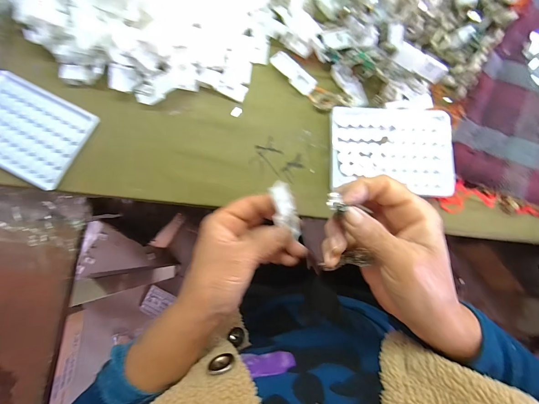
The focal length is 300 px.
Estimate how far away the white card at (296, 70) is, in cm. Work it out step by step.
Opposite edges: (273, 55), (313, 91)
Physical span ≈ 6.3 cm
Span in the image = √((313 − 273)² + (91 − 55)²) = 54 px
Depth = focal length × physical span / span in the image = 300 × 6.3 / 54 = 35.0 cm
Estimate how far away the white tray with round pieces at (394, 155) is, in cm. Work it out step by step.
Opposite edges: (330, 152), (453, 152)
Physical span ≈ 13.5 cm
Span in the image = 453 − 330 = 123 px
Depth = focal length × physical span / span in the image = 300 × 13.5 / 123 = 32.9 cm
